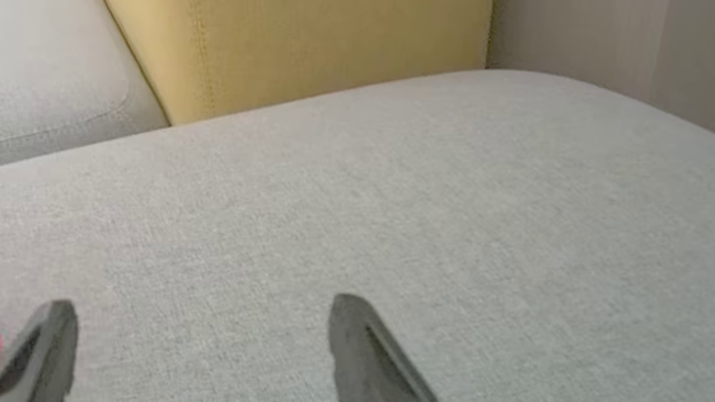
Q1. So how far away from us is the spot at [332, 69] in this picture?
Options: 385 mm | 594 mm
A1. 594 mm

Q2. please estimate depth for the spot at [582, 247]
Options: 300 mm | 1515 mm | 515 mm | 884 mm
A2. 300 mm

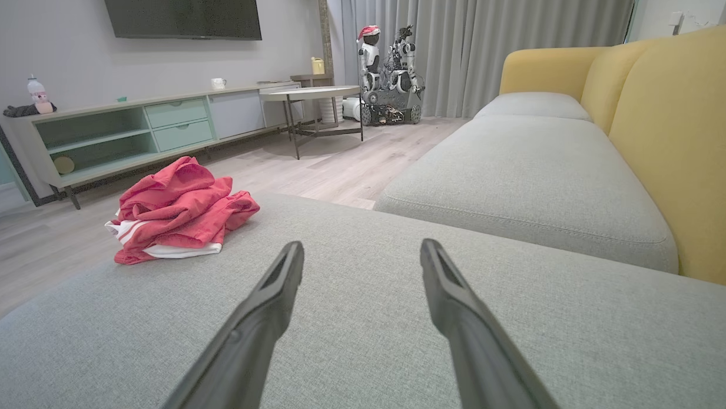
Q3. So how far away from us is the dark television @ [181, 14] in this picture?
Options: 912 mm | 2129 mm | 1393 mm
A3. 2129 mm

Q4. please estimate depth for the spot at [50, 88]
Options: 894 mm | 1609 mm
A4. 1609 mm

